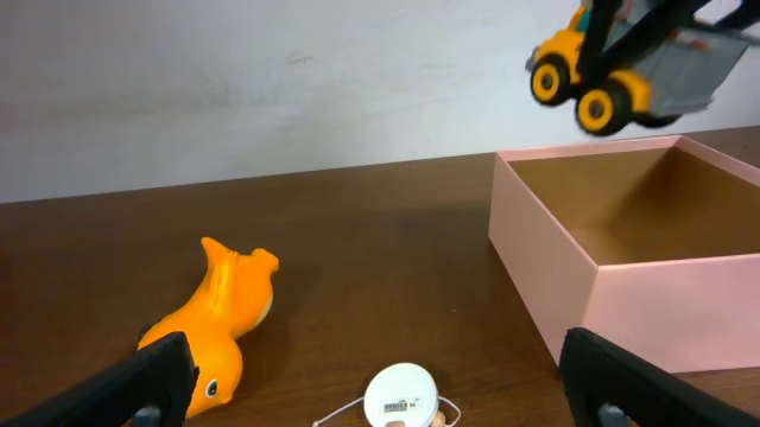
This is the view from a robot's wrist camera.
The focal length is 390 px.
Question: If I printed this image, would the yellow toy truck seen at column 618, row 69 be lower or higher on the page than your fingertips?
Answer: Higher.

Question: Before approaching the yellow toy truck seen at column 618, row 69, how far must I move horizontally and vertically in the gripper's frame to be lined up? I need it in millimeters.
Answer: Right 133 millimeters, up 51 millimeters.

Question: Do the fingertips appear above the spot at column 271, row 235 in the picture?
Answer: No.

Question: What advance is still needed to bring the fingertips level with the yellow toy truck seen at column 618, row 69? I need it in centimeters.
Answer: 15.8 centimeters.

